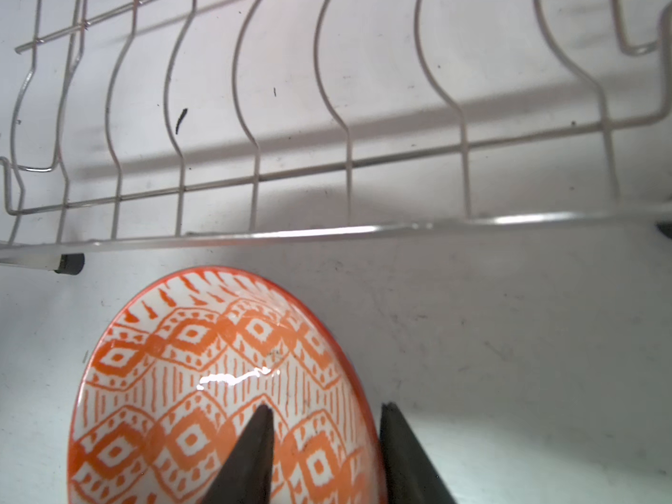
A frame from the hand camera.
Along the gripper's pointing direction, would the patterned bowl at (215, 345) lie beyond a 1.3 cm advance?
Yes
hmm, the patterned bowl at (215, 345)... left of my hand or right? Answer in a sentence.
The patterned bowl at (215, 345) lies to the gripper's left.
